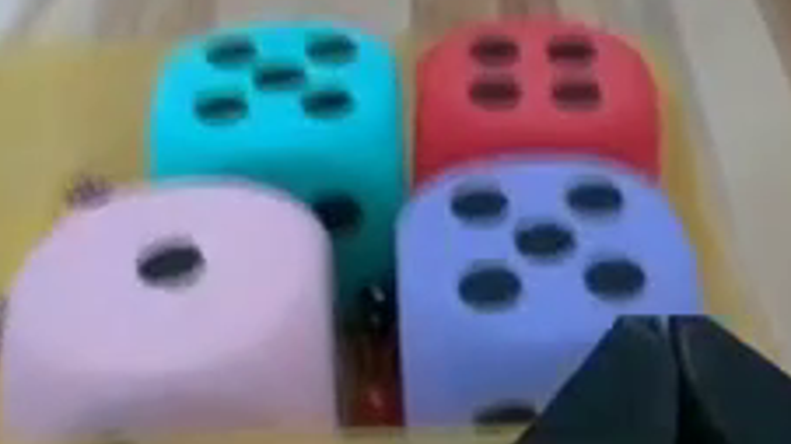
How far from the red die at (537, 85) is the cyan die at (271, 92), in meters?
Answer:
0.084 m.
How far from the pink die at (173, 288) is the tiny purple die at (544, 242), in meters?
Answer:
0.096 m.
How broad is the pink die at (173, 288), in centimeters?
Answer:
7.9 cm.
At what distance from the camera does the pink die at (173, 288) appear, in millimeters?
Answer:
288 mm.
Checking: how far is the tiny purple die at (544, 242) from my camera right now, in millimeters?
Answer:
306 mm.
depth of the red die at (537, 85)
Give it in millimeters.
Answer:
366 mm.
